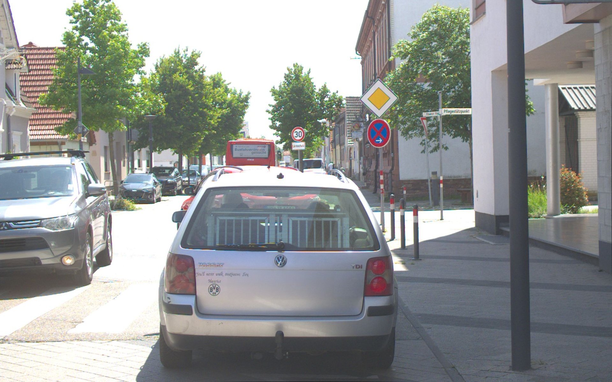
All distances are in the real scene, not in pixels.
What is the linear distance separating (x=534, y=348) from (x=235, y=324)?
2167 millimetres

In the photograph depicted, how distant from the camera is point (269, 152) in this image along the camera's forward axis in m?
54.7

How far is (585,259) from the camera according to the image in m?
15.5

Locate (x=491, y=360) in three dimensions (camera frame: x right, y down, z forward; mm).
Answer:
(1450, 1327, 8425)

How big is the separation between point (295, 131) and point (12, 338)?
36164 mm

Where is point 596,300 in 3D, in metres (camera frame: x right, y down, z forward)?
(3.03, 1.17, 11.34)

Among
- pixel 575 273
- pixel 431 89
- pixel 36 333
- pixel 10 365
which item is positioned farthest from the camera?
pixel 431 89

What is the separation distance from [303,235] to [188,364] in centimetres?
120

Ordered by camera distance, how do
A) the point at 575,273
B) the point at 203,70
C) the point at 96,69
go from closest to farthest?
the point at 575,273 < the point at 96,69 < the point at 203,70

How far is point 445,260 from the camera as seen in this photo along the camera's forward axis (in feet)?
54.3

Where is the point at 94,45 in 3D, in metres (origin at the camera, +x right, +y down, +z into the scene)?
(-8.68, -5.84, 45.20)

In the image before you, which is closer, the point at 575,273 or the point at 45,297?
the point at 45,297

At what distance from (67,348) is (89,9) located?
3734 centimetres

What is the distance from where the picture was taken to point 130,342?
30.9ft

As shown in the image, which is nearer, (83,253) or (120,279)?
(83,253)

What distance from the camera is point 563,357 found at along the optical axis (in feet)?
27.1

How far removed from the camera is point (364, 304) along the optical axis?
23.6ft

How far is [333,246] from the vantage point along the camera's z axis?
7.73 meters

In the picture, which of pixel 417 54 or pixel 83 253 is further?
pixel 417 54

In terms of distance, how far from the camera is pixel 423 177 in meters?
44.8

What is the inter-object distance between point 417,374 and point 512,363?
724 millimetres

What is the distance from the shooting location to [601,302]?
11.2 meters

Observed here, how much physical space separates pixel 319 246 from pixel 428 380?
3.84 ft
